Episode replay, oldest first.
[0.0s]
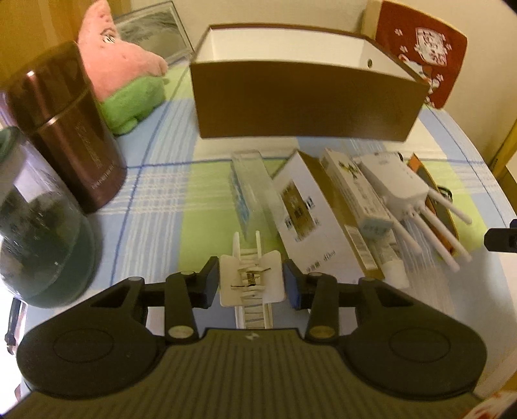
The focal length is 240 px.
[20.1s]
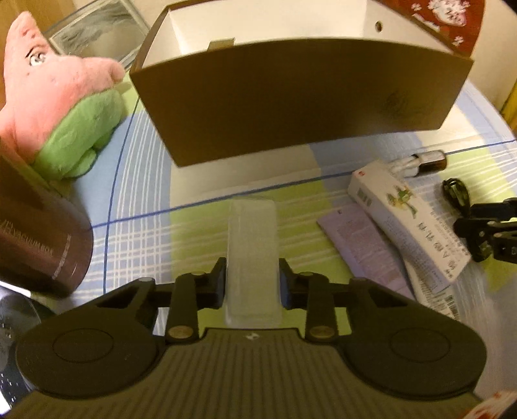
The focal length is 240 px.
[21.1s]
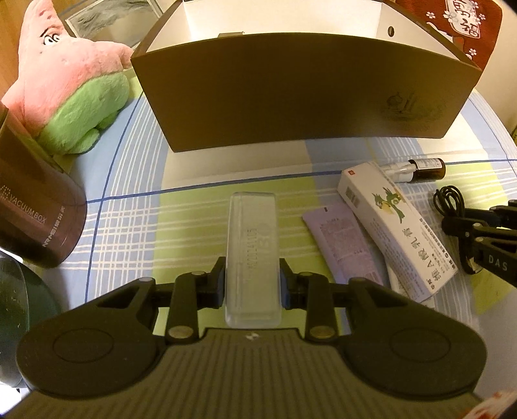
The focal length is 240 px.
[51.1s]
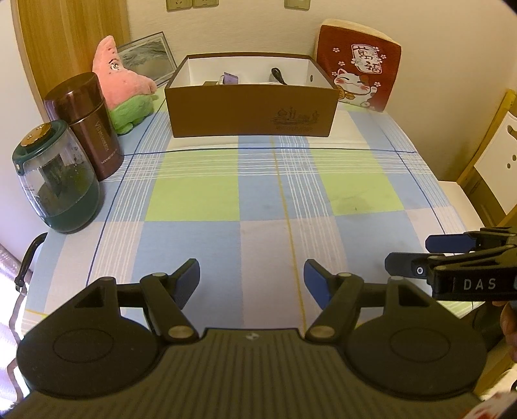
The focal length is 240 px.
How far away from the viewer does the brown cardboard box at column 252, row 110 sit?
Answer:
44.4 centimetres
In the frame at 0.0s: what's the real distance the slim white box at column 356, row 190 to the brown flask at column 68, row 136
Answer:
29.0 centimetres
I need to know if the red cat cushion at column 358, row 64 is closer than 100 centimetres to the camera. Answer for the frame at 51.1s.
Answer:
yes
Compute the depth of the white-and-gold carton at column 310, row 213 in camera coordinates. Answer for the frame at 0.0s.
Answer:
19.1 centimetres
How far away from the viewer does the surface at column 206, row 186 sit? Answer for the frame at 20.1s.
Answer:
22.7 centimetres
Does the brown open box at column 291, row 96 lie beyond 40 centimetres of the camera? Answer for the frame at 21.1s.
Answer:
no
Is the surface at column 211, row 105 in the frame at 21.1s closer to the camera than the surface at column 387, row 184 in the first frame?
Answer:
yes
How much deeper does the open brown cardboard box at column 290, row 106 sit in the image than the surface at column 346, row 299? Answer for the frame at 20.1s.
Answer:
10.4 centimetres
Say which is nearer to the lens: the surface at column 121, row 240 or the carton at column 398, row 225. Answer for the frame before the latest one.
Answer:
the carton at column 398, row 225
